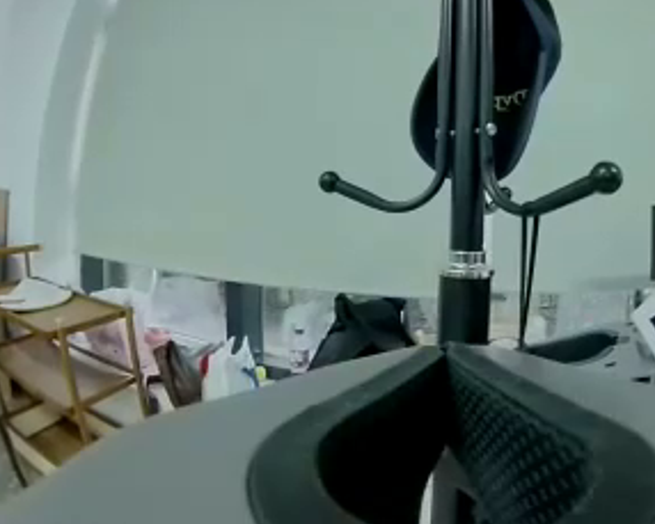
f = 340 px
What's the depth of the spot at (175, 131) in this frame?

about 1278 mm

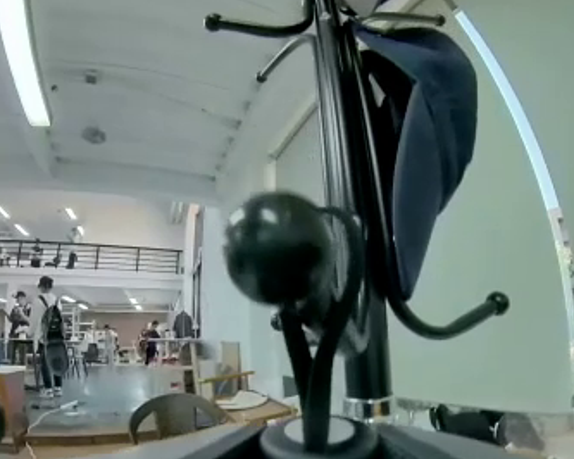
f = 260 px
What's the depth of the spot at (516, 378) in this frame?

about 474 mm

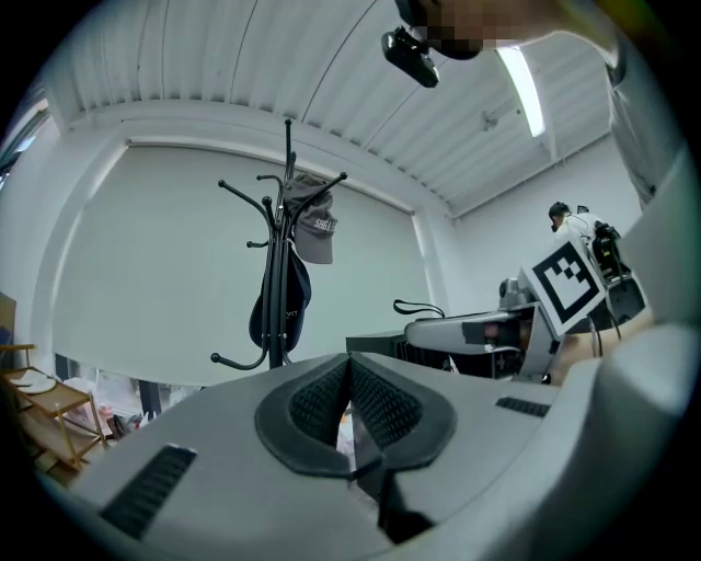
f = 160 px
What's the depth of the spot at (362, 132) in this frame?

about 1385 mm

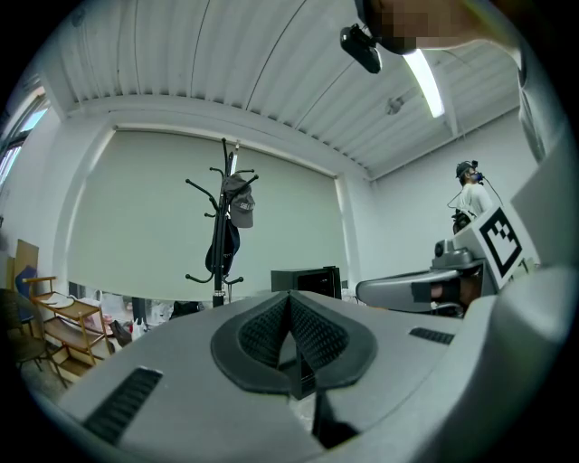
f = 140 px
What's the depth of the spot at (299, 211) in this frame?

about 1807 mm

